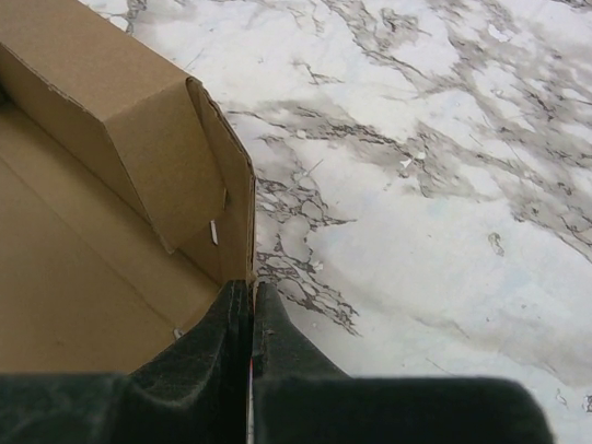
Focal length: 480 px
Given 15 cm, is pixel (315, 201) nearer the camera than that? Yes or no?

no

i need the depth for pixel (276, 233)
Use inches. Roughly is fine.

10 in

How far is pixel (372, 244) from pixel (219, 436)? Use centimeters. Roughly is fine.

19 cm

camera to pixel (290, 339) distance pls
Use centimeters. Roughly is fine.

9 cm

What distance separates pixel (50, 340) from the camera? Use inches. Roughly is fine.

9 in

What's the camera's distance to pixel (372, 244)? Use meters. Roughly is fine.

0.24 m

